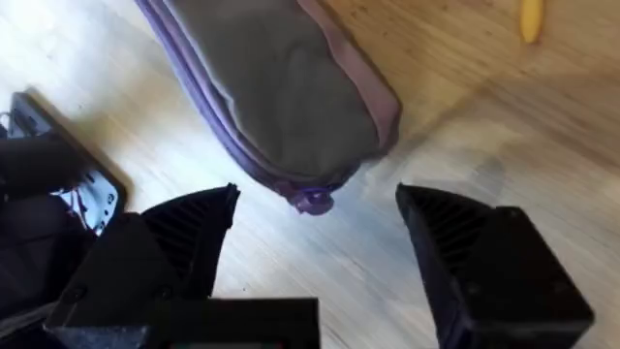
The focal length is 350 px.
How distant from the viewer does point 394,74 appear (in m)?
0.22

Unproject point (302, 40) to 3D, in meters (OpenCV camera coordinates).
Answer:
(-0.006, -0.069, 0.190)

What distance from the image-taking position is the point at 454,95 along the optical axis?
0.681 ft

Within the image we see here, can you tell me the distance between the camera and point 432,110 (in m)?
0.21

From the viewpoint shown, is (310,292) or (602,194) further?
(310,292)

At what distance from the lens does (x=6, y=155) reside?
1.136 ft

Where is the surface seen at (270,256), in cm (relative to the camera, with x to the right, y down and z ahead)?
(-3.6, 7.1, 29.1)

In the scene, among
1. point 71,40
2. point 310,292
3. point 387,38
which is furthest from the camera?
point 71,40

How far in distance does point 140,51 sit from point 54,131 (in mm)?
159

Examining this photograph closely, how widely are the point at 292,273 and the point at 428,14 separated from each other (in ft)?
0.69

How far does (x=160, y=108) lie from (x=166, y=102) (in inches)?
0.39

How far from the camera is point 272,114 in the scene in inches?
6.70

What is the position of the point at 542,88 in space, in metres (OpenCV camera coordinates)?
(0.121, -0.043, 0.188)

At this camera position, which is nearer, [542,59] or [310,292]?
[542,59]

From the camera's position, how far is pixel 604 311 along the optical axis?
190mm

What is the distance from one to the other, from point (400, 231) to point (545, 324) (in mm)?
139

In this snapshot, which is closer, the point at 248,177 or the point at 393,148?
the point at 393,148

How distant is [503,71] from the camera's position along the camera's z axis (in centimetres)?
19.5

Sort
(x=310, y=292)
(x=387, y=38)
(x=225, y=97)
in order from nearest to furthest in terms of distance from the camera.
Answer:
(x=225, y=97)
(x=387, y=38)
(x=310, y=292)

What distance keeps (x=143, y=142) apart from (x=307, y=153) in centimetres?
22.9

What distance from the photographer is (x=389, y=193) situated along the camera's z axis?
0.23m

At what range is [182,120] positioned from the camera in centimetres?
31.2

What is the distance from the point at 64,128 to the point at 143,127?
133mm
